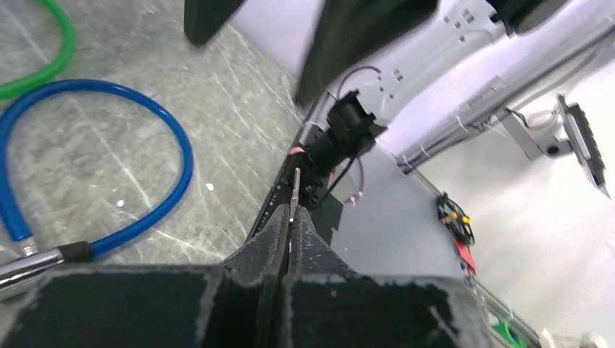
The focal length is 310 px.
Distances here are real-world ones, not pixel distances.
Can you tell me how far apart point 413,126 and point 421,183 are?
0.176 metres

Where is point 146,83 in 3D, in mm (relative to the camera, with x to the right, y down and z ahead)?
(-215, -124, 417)

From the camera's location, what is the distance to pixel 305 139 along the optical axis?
0.586 metres

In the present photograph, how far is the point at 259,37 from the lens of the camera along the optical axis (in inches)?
28.38

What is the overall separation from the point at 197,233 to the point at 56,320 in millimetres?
333

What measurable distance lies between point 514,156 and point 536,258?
54.2 cm

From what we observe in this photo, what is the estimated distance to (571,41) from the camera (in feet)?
2.030

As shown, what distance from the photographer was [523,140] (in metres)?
0.742

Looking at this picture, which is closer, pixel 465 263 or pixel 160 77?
pixel 160 77

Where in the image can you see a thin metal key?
(296, 185)

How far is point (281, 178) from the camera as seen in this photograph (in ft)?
1.591

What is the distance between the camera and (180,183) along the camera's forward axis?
353mm

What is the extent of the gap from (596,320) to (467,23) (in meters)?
1.723

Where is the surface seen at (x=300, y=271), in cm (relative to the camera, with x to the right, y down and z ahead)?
(-0.1, 2.3, 7.5)

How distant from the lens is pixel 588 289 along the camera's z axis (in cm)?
129.9

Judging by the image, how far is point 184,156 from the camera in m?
0.384

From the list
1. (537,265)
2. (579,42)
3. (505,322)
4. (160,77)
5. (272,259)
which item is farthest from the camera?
(537,265)

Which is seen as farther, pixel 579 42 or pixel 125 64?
pixel 579 42
